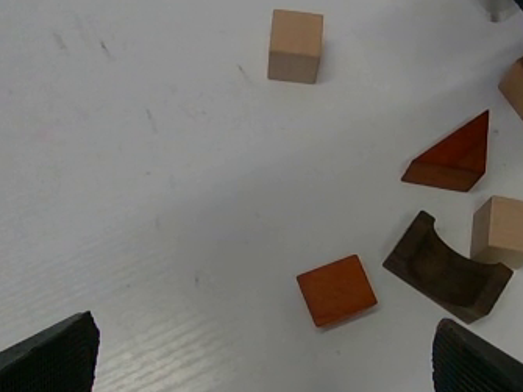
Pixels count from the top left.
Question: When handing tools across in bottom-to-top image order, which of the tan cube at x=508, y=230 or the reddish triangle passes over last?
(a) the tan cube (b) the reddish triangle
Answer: (b) the reddish triangle

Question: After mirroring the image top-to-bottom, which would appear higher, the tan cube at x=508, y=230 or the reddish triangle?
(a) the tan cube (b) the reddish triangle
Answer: (a) the tan cube

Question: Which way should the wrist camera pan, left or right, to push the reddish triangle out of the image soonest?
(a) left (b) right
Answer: (a) left

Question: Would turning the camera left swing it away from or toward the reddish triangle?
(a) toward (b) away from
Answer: (b) away from

